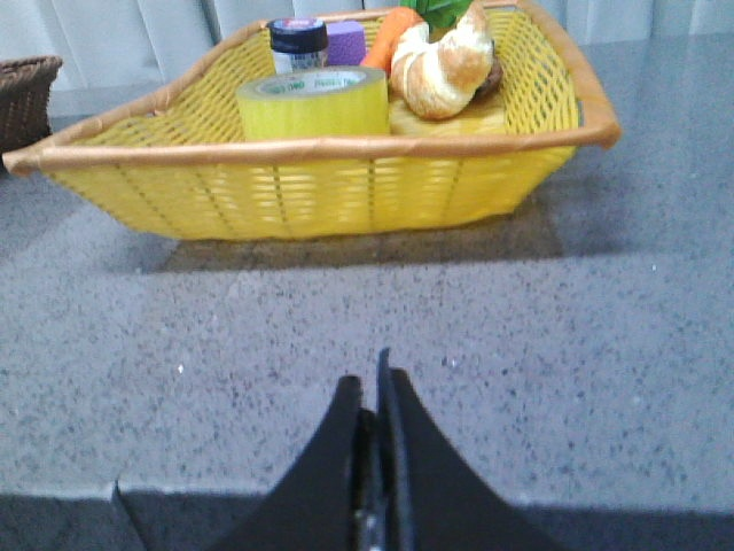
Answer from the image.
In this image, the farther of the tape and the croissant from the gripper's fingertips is the croissant.
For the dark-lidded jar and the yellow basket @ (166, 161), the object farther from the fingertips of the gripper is the dark-lidded jar.
